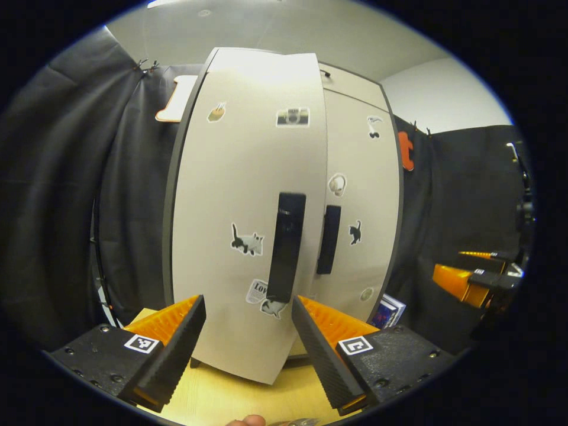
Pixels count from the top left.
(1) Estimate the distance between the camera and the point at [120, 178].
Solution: 50.4 cm
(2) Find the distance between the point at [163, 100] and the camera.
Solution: 55.5 cm
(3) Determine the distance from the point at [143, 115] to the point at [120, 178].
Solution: 34.0 cm
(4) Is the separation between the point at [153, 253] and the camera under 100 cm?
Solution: Yes
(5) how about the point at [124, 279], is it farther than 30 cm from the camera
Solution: Yes
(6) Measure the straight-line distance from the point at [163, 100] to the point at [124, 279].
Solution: 88.5 cm
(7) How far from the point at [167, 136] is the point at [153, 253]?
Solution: 51.8 cm
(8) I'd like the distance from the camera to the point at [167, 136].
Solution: 56.9 cm
